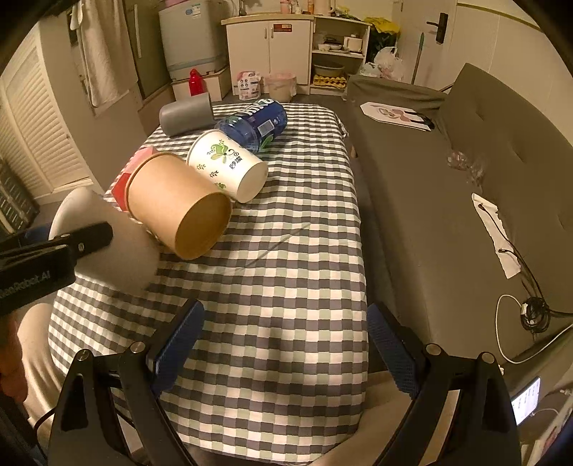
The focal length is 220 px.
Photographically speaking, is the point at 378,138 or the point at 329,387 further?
the point at 378,138

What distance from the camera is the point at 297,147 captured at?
0.318 metres

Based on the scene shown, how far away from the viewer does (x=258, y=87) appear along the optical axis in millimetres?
1554

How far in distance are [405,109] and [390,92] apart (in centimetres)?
11.9

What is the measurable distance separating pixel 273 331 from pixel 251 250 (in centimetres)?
8.2

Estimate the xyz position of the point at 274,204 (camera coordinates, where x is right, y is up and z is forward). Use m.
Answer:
(-0.014, 0.041, 0.249)

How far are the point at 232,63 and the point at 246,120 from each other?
1844 mm

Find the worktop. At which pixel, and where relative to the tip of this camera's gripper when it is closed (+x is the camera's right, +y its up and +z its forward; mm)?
(287, 272), offset (0, 7, 73)

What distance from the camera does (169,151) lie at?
331 millimetres

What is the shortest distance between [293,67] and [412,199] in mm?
1660

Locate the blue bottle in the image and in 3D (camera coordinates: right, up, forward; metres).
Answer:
(256,124), at (-0.040, 0.155, 0.263)

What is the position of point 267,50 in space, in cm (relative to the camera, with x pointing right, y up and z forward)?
(-15.7, 157.4, 132.3)

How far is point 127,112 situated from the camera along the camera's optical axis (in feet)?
3.364

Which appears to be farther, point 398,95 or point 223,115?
point 398,95

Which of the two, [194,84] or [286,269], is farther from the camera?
[194,84]

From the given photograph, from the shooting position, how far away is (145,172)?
0.562ft

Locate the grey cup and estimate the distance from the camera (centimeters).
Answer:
(186, 114), 32.5 centimeters

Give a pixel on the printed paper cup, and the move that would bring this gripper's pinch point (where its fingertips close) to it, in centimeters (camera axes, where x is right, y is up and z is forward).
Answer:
(229, 165), offset (-6.0, 11.4, 8.5)

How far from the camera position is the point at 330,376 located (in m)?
0.150

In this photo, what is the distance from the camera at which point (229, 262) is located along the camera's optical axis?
8.26 inches

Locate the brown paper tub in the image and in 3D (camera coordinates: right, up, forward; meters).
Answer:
(175, 208), at (-0.090, 0.026, 0.162)

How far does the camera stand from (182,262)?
0.210 m
